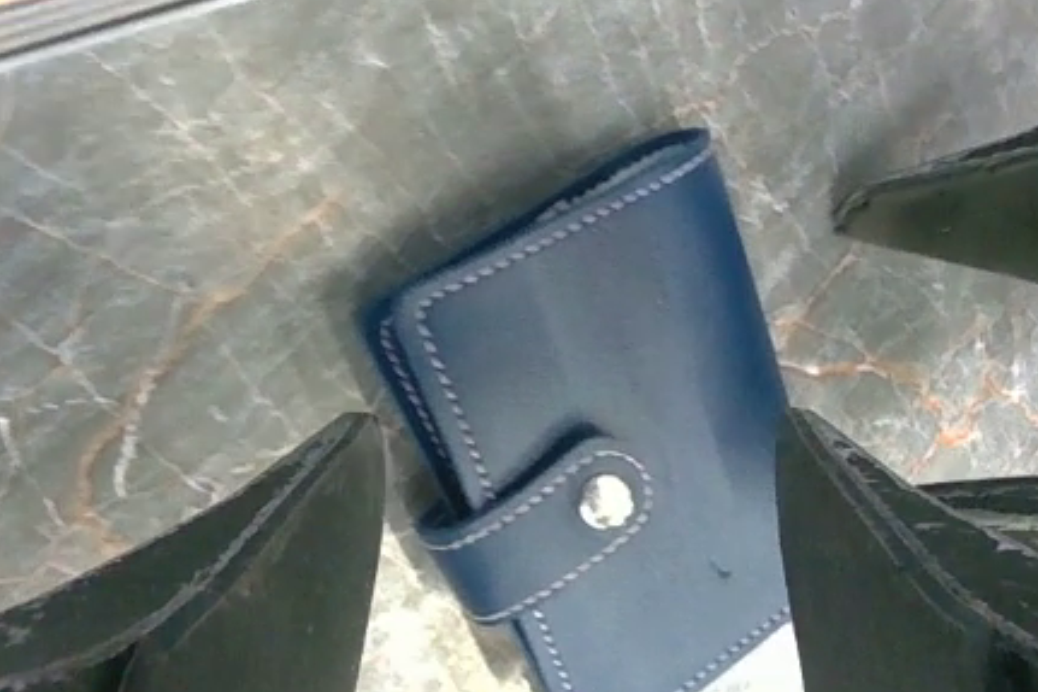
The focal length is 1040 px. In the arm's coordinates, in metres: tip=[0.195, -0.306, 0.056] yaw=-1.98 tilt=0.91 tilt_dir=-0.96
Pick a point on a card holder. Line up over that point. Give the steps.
Card holder: at (576, 362)
Spot straight below the gripper: (469, 394)
Error right in the picture ~ 0.022 m
Error up in the picture ~ 0.003 m
Picture right, in the arm's axes = (cos(yaw), sin(yaw)) = (cos(-1.98), sin(-1.98)) = (-0.398, -0.917)
Picture up, in the arm's axes = (-sin(yaw), cos(yaw)) = (0.917, -0.398)
Move = error right * picture right + error up * picture up = 0.022 * (-0.398, -0.917) + 0.003 * (0.917, -0.398) = (-0.006, -0.021) m
Goal = tip + move = (0.195, -0.306) + (-0.006, -0.021) = (0.189, -0.327) m
Length of the move = sqrt((-0.006)**2 + (-0.021)**2) = 0.022 m
Lined up before moving (within 0.02 m)? 0.022 >= 0.02, so no
